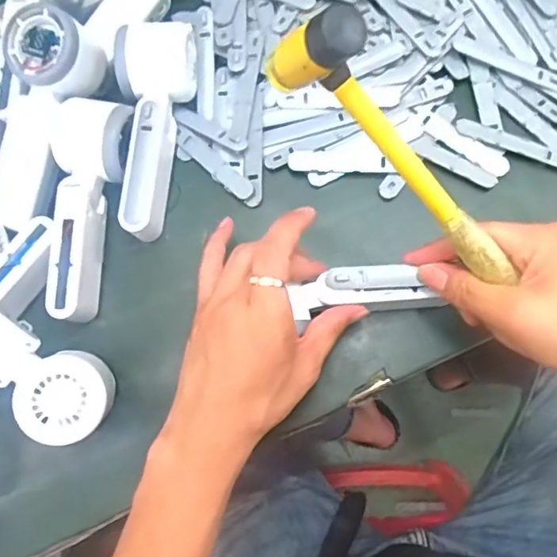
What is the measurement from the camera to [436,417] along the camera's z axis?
3.544ft

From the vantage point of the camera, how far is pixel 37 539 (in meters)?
0.430

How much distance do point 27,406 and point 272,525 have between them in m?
0.283

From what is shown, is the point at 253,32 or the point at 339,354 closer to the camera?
the point at 339,354

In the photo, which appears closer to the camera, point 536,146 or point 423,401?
point 536,146

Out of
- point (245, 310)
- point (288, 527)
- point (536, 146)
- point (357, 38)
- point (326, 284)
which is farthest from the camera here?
point (288, 527)

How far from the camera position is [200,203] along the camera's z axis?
43.4 cm

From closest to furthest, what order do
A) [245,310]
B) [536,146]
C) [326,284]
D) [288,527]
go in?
1. [245,310]
2. [326,284]
3. [536,146]
4. [288,527]

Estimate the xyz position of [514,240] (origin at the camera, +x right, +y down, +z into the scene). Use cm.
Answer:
(13.5, -2.2, 31.0)

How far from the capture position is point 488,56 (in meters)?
0.432

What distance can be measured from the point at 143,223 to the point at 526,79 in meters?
0.317

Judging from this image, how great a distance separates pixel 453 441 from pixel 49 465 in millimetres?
848

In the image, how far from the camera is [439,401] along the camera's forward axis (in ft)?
3.539

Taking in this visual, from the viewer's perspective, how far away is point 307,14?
441 millimetres

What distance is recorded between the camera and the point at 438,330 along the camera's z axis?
392 mm

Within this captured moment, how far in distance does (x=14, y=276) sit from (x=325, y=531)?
37.0cm

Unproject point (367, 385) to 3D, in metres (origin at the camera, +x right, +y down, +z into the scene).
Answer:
(0.065, 0.078, 0.394)

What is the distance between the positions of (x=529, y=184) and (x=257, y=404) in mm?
268

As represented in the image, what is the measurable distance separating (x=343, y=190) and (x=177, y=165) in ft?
0.447

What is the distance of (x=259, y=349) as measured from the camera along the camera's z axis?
1.024 ft

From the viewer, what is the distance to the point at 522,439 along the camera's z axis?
1.934 feet

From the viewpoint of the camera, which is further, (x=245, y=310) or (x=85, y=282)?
(x=85, y=282)

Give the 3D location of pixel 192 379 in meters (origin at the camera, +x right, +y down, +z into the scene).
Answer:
(-0.053, 0.063, 0.337)
